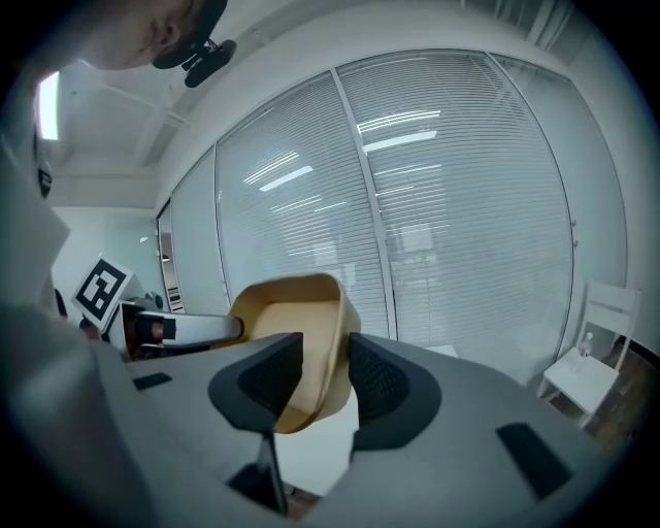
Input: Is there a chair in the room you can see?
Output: Yes, there is a white chair on the right.
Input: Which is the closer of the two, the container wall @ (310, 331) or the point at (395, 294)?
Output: container wall @ (310, 331)
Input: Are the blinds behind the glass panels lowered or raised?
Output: Lowered
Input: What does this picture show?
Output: A gripper holds a tan, open-topped container in a bright room with large glass panels and blinds, with a person close by on the left.
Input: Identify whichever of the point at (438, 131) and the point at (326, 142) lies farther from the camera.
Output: point at (326, 142)
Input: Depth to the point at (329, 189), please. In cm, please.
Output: 69.3
